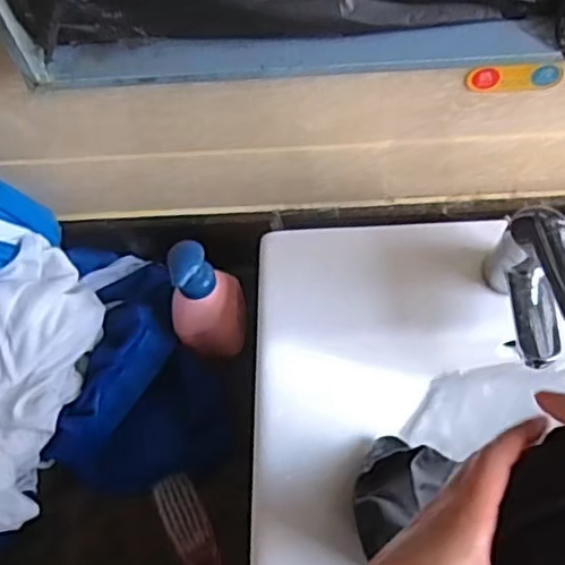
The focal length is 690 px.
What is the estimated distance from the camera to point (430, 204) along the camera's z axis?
0.71 metres

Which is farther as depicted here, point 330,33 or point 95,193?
point 95,193

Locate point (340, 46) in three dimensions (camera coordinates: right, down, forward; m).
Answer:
(0.043, -0.176, 0.504)

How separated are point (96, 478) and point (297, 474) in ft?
0.72

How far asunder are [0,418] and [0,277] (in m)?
0.14

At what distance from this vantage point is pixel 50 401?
2.155 ft

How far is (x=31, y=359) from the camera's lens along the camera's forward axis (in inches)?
25.80

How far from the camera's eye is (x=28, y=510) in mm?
650

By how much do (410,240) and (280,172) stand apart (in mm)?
146

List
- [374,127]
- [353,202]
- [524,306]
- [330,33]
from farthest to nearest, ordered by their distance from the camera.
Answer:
[353,202], [374,127], [524,306], [330,33]

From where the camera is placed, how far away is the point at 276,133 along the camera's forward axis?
636 millimetres

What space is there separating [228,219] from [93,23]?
0.28 m

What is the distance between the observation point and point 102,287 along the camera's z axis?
0.75m

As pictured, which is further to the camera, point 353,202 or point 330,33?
point 353,202

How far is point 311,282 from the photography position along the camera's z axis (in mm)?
655

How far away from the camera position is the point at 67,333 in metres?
0.67

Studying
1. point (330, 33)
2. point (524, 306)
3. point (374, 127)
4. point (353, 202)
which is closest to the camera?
point (330, 33)

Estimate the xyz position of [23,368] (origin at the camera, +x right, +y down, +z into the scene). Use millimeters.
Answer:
(-237, 78, 650)

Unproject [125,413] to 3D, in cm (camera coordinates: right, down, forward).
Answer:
(-15.3, 12.8, 69.2)

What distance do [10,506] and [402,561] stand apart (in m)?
0.46

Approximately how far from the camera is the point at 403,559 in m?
0.29

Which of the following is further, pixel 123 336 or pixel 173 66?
pixel 123 336

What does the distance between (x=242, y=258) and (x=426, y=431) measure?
263 mm
